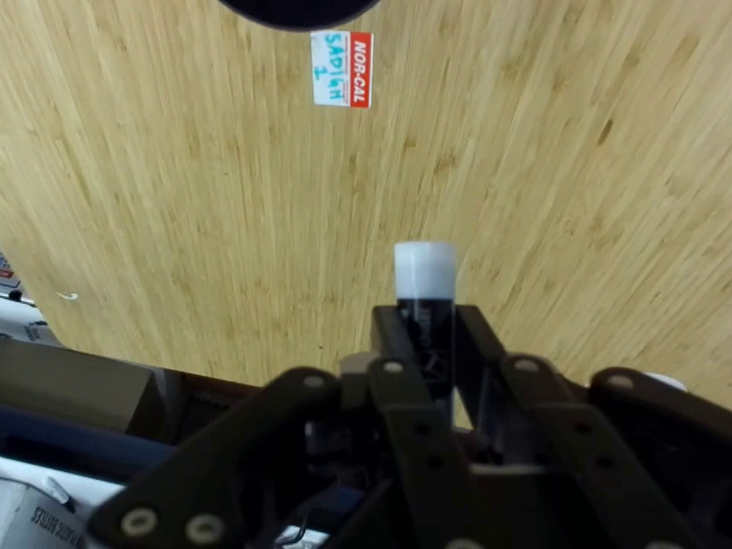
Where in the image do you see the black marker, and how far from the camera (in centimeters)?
(428, 324), 16.4 centimeters

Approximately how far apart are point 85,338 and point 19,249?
0.542 feet

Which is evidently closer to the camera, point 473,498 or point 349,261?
point 473,498

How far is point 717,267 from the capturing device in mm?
444

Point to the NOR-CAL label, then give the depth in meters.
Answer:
[341, 69], 0.348 meters

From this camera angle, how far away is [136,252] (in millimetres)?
527

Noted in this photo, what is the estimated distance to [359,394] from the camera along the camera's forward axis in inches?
4.93

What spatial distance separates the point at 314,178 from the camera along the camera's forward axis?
420mm

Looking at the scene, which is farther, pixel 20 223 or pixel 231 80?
pixel 20 223

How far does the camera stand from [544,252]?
45.3 cm

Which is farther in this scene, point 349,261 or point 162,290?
point 162,290

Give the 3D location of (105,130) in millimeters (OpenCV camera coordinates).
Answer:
(-197, -109, 413)

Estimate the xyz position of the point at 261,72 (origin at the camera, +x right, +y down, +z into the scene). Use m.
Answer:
(-0.067, -0.130, 0.355)

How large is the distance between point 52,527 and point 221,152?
70.7cm

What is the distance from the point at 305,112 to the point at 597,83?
0.180 metres

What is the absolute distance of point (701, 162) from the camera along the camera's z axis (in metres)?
0.374

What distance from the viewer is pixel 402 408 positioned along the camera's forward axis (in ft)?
0.342

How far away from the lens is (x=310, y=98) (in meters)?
0.367
